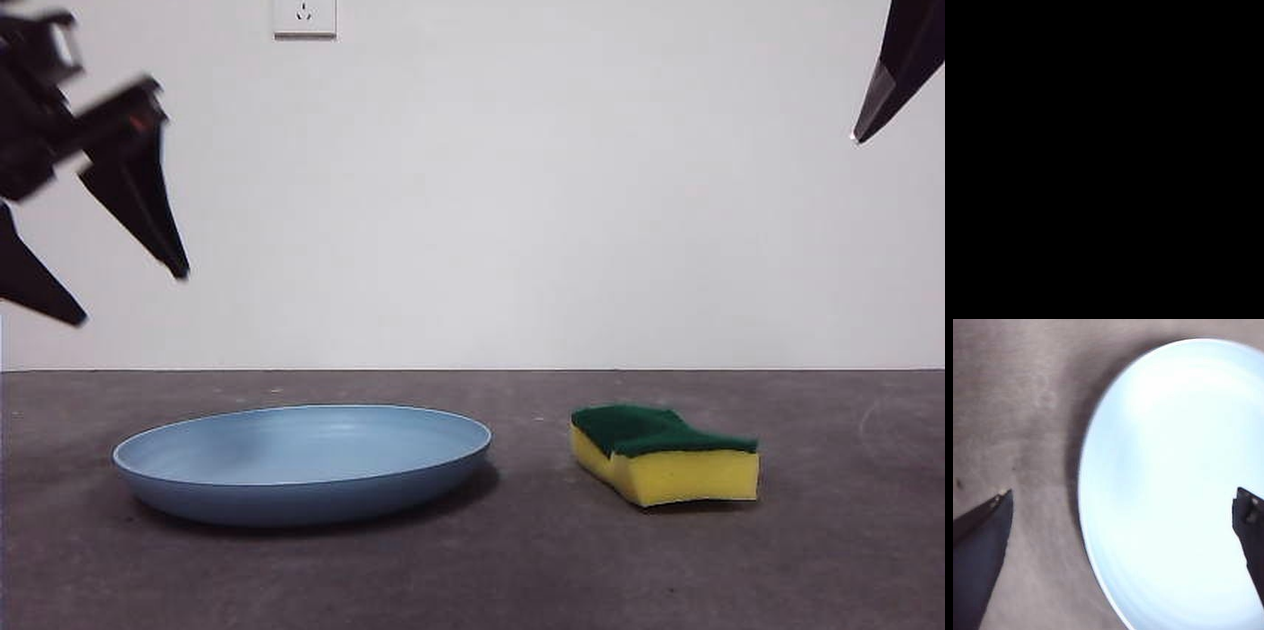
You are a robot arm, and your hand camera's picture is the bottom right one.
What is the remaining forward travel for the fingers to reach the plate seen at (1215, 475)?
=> 0.125 metres
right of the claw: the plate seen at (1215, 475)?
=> yep
